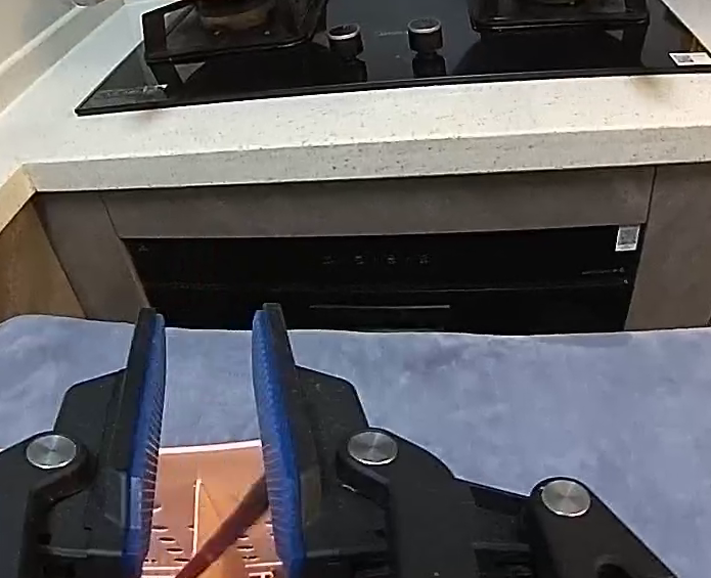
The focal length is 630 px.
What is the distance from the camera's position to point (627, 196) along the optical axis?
602mm

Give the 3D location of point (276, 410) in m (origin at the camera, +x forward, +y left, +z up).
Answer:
(0.094, 0.011, -0.018)

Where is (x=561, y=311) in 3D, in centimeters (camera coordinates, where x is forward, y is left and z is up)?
(71.7, -24.1, -3.3)

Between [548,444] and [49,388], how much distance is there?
1.223 feet

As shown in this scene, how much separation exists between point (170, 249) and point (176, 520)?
1.600ft

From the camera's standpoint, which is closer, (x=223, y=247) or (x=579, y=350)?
(x=579, y=350)

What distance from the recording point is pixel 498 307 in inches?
28.42

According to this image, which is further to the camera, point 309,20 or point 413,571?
point 309,20

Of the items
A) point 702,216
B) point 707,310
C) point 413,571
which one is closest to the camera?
point 413,571

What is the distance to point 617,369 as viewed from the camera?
0.429 m

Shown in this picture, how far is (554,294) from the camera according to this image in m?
0.700

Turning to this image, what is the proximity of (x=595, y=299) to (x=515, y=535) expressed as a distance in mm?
671

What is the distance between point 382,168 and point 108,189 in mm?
307

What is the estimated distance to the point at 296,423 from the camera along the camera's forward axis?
9.1 centimetres

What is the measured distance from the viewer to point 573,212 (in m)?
0.620

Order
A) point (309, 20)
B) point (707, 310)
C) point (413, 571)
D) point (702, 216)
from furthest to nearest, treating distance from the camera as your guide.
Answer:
point (309, 20), point (707, 310), point (702, 216), point (413, 571)

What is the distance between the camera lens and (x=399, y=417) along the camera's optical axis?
0.426 meters

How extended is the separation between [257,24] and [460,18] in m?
0.276

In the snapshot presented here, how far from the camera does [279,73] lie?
27.72 inches

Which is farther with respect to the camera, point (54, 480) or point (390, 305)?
point (390, 305)

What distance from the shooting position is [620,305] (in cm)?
70.3

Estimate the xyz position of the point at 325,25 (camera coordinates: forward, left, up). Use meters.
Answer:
(0.801, 0.031, 0.351)

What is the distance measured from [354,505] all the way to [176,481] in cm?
20.4
